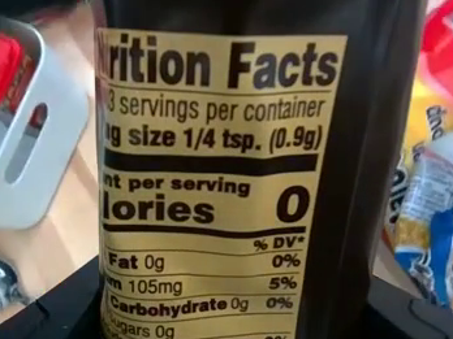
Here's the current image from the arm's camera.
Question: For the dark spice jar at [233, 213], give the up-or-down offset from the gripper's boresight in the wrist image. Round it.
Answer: Moving 0.03 meters up aligns it.

